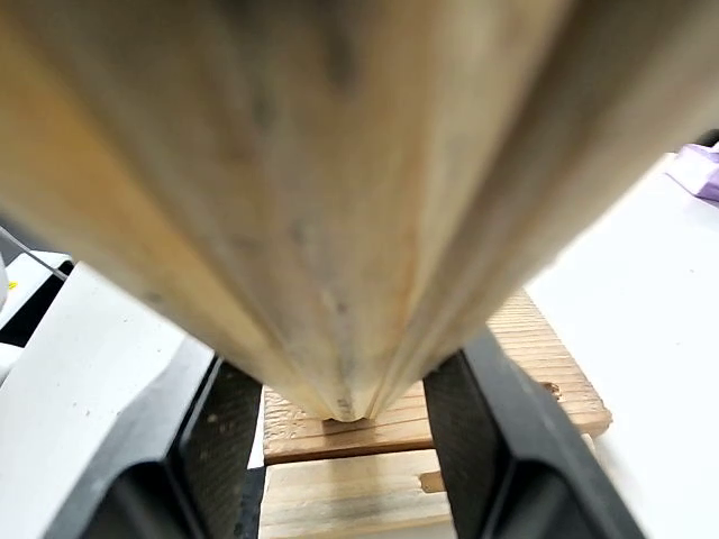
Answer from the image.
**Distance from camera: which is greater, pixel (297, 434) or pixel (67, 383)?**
pixel (67, 383)

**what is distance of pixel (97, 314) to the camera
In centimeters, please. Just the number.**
25.9

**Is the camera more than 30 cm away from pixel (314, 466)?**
No.

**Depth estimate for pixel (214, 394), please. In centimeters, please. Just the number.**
6.5

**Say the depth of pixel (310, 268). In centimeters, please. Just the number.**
4.8

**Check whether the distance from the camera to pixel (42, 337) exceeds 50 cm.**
No.

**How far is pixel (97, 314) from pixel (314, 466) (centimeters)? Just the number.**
23.0

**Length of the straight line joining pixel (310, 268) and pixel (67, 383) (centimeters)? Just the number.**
25.8

